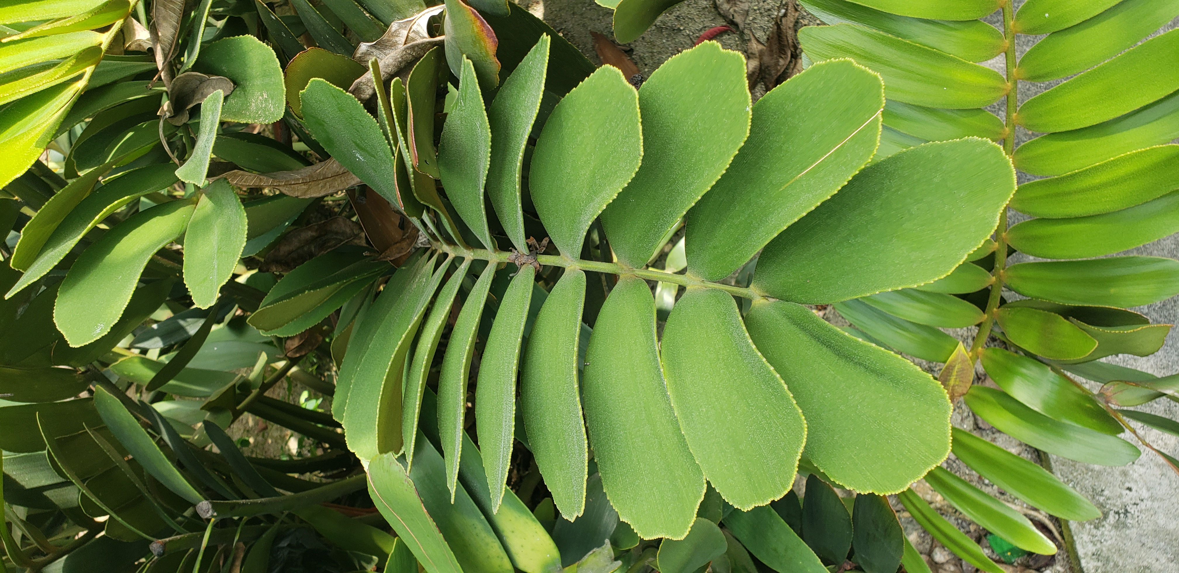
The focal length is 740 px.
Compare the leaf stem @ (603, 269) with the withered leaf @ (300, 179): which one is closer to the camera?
leaf stem

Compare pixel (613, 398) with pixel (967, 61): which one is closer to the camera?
pixel (613, 398)

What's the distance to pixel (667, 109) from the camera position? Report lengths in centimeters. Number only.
31.3

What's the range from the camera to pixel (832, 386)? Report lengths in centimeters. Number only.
30.4

